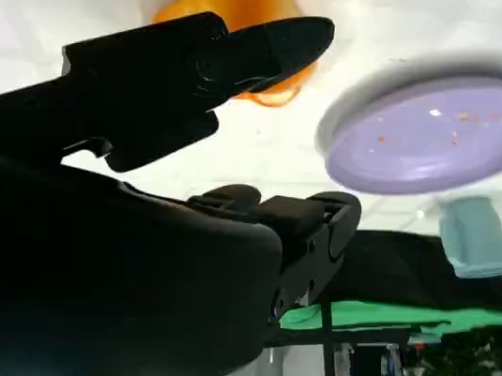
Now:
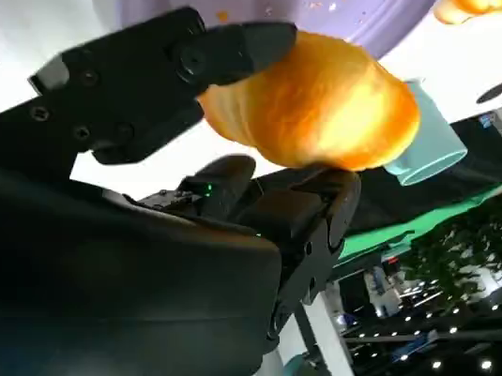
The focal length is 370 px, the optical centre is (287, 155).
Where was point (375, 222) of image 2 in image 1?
[419, 300]
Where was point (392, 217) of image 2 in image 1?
[435, 301]
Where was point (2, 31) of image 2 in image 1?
[274, 122]
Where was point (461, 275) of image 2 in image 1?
out of view
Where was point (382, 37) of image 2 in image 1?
[473, 170]
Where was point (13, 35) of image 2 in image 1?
[277, 124]
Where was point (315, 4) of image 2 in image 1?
[437, 143]
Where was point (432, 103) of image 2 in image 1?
[498, 220]
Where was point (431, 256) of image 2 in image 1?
[457, 363]
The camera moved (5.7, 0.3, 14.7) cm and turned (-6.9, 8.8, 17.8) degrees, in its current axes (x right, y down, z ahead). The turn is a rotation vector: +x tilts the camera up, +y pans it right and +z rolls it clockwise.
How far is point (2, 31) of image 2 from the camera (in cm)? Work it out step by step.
In image 1: (274, 122)
Lens distortion: small
Without the rotation = (274, 122) rotated by (6.9, -8.8, -17.8) degrees = (199, 91)
Shift in x = 199 − 2 = 197 px
Pixels from centre = 199 − 287 = -88 px
Depth = (focal length × move right − pixels from centre × move ahead) ÷ shift = (370 × 5.7 − (-88) × 14.7) ÷ 197 = (2109 − (-1293.6)) ÷ 197 = 3402.6 ÷ 197 = 17.3 cm
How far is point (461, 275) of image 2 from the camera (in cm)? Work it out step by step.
In image 1: out of view, so can't triangulate
Depth by eye ≈ 344.2 cm
